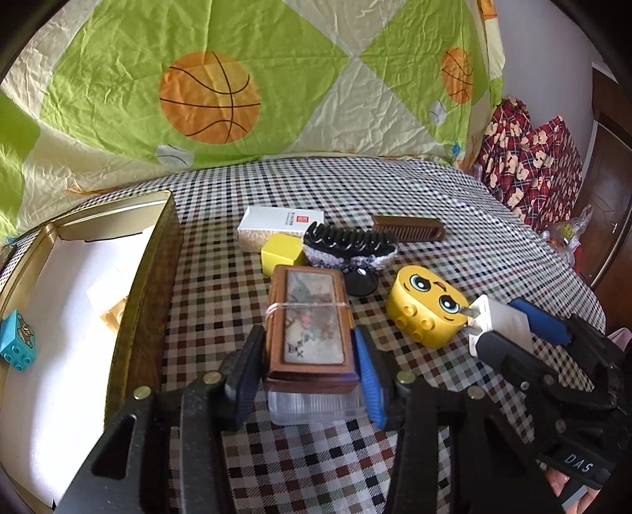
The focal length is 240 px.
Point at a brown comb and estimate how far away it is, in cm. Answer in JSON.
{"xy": [409, 229], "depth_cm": 23.4}
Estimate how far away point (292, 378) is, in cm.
9.4
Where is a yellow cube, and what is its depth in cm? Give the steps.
Position in the image: (284, 248)
Edge pixels: (261, 258), (302, 245)
Size in pixels = √((302 − 261)² + (258 − 245)²) = 43 px
Actual size ≈ 3.3 cm
Distance = focal length × actual size / size in pixels = 240 × 3.3 / 43 = 18.4 cm
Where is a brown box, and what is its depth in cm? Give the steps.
Position in the image: (308, 341)
Edge pixels: (266, 328), (350, 330)
Size in pixels = √((350 − 266)² + (330 − 328)²) = 84 px
Actual size ≈ 4.0 cm
Distance = focal length × actual size / size in pixels = 240 × 4.0 / 84 = 11.4 cm
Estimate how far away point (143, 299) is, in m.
0.117
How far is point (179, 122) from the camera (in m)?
0.268
